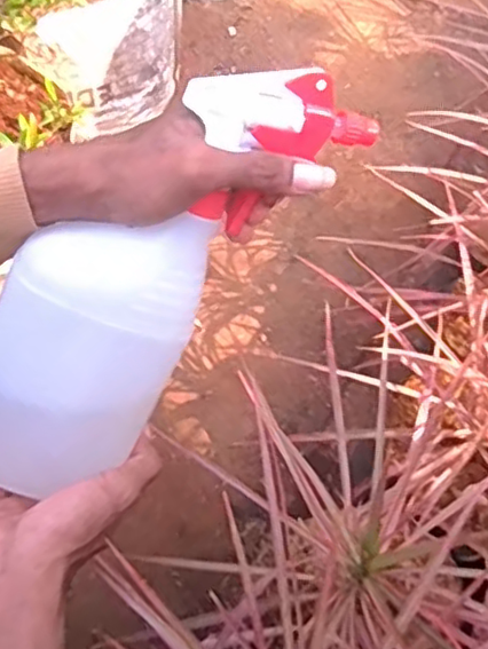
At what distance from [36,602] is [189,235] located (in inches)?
7.44

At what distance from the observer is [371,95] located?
4.027 feet

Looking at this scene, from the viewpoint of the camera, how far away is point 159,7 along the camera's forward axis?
950 millimetres

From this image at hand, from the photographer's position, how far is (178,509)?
2.649 ft

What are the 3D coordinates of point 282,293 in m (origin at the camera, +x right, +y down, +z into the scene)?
(0.051, -0.046, 0.974)

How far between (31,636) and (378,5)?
1.375 m

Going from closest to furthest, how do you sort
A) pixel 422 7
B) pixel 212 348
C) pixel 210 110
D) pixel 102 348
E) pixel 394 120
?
pixel 210 110, pixel 102 348, pixel 212 348, pixel 394 120, pixel 422 7

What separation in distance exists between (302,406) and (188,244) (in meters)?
0.574

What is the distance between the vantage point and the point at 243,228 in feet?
1.179

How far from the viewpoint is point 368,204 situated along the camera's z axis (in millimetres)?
1087

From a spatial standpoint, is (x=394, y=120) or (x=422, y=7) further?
(x=422, y=7)

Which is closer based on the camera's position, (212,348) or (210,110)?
(210,110)

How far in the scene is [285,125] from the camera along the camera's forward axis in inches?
12.87

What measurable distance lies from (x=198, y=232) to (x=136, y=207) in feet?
0.125

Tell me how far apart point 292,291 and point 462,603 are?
1.656ft

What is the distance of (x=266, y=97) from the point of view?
319mm

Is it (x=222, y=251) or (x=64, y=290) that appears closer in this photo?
(x=64, y=290)

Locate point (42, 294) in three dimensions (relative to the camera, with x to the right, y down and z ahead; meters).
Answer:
(-0.099, -0.015, 0.332)

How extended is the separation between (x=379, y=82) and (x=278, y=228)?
0.432 m

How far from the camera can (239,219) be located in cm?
35.3

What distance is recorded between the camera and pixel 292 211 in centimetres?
103.0

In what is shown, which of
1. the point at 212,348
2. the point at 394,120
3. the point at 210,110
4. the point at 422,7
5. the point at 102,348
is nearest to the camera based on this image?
the point at 210,110

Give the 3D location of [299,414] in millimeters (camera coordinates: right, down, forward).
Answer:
(65, 108, 887)
